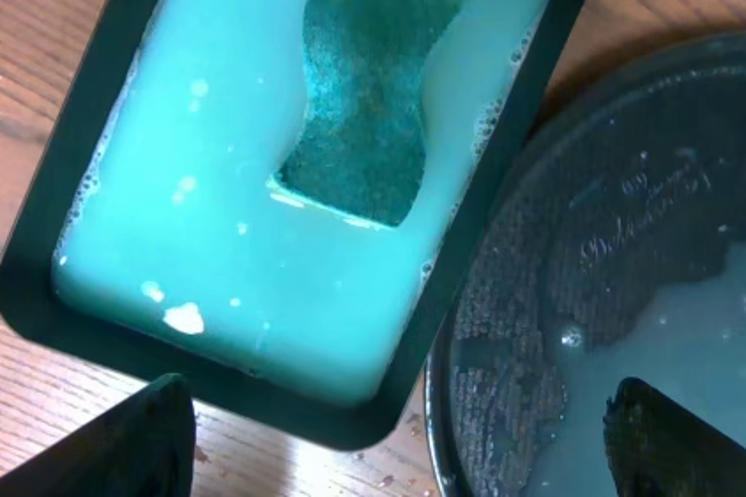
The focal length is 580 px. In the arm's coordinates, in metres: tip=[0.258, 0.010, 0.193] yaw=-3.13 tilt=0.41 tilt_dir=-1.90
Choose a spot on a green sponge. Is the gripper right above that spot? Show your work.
Green sponge: pixel (366, 89)
Spot straight below the gripper: (342, 242)
Error right in the image ≈ 0.010 m
Error up in the image ≈ 0.074 m
Image right, in the arm's axes = (cos(yaw), sin(yaw)) = (cos(-3.13), sin(-3.13)) = (-1.000, -0.012)
Image up, in the arm's axes = (-sin(yaw), cos(yaw)) = (0.012, -1.000)
Move = error right × image right + error up × image up = 0.010 × (-1.000, -0.012) + 0.074 × (0.012, -1.000) = (-0.009, -0.074) m
Goal = tip + move = (0.258, 0.010) + (-0.009, -0.074) = (0.249, -0.064) m
Distance to move = √((-0.009)² + (-0.074)²) = 0.075 m
Lined up (within 0.02 m)? 0.075 ≥ 0.02, so no
